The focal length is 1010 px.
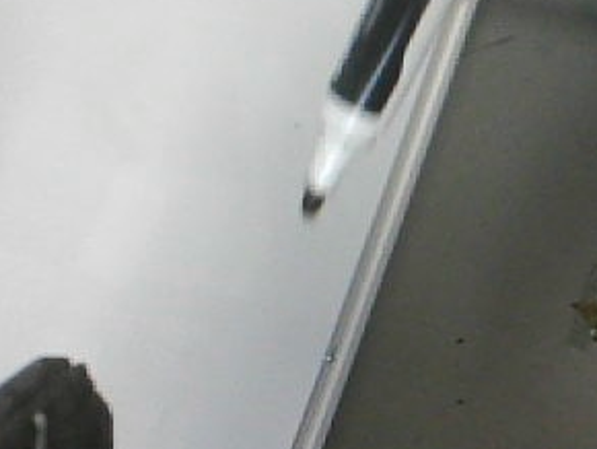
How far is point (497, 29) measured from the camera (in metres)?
1.215

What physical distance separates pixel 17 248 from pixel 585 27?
97.0cm

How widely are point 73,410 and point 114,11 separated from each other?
298mm

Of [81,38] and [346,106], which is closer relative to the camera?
[346,106]

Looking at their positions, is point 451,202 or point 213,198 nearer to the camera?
point 213,198

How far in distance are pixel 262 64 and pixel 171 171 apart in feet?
0.210

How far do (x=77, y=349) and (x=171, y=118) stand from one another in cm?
9.6

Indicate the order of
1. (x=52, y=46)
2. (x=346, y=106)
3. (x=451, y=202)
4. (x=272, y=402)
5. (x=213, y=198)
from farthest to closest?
(x=451, y=202)
(x=272, y=402)
(x=213, y=198)
(x=52, y=46)
(x=346, y=106)

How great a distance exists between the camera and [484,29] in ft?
3.996

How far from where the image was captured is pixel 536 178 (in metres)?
1.148

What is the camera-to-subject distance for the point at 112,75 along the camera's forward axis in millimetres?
386

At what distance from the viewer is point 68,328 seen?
0.384 meters

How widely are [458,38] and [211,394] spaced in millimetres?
218

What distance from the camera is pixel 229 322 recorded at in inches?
17.05

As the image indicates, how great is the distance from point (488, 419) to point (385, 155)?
665 mm

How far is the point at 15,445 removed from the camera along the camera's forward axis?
0.096 m

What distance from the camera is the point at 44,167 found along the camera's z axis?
0.371 m

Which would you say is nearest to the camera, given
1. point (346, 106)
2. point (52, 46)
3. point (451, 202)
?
point (346, 106)

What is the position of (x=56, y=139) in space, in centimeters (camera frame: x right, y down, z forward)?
(-8.7, -3.1, 37.3)

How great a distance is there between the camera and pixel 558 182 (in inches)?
44.93

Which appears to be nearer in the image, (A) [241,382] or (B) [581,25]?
(A) [241,382]

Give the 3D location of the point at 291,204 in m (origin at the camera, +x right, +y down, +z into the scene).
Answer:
(-0.003, -0.009, 0.449)

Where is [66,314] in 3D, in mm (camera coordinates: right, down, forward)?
(-85, 33, 383)
